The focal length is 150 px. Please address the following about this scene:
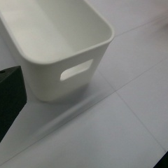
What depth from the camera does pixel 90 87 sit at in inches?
8.91

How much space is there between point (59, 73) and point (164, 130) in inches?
6.69

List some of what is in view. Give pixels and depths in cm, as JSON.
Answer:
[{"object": "white bin", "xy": [58, 45], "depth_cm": 25.8}]

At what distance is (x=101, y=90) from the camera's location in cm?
22.8

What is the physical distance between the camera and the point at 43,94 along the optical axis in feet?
0.581

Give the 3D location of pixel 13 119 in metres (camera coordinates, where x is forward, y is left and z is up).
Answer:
(0.078, 0.036, -0.018)

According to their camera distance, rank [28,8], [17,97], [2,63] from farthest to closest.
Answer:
1. [28,8]
2. [2,63]
3. [17,97]

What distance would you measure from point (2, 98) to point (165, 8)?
45.5 centimetres

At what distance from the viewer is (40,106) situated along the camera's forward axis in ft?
0.652

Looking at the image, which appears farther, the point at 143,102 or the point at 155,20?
the point at 155,20

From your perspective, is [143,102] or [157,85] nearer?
[143,102]

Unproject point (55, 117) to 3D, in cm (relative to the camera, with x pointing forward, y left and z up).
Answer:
(19.4, 3.7, -4.3)

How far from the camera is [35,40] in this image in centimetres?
25.4

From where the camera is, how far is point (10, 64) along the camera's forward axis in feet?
0.734

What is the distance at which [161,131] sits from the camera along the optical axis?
209 millimetres

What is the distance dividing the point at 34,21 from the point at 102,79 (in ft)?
0.537

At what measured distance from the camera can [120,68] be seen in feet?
0.840

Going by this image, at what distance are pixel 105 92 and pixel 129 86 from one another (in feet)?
0.146
